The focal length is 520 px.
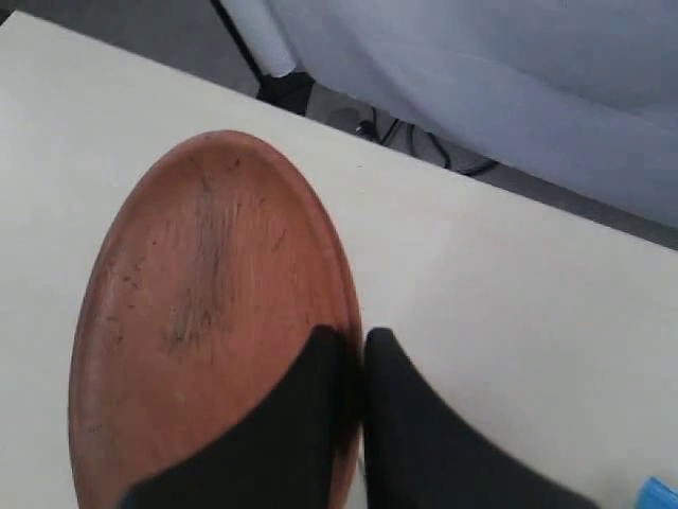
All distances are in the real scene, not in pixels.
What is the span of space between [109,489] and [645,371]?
31.1 cm

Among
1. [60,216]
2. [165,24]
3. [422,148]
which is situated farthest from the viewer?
[165,24]

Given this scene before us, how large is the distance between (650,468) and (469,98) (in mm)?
563

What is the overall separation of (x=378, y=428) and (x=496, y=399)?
29.8 cm

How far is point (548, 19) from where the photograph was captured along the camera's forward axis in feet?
1.940

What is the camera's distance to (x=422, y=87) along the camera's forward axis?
2.710ft

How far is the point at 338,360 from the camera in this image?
10.1 cm

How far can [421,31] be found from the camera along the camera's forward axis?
74.3 cm

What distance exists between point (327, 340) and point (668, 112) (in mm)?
608

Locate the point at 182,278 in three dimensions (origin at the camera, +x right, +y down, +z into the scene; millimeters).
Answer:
(-56, 16, 189)

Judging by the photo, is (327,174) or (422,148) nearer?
(327,174)

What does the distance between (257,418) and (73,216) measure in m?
0.523

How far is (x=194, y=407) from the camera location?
17.2cm

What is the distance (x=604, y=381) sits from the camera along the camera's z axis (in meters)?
0.336

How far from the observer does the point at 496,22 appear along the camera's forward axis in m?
0.647

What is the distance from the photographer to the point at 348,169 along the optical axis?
460 mm

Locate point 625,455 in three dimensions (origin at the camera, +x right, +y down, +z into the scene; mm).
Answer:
(172, 132, 315)

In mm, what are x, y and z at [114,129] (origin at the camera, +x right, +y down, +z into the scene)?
(-241, -113, 569)

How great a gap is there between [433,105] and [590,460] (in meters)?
0.623

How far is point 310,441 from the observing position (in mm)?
72

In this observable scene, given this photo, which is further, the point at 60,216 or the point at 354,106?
the point at 354,106

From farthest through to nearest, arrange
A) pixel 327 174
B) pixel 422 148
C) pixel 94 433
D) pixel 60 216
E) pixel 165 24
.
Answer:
pixel 165 24
pixel 422 148
pixel 60 216
pixel 327 174
pixel 94 433

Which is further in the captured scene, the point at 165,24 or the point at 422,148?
the point at 165,24
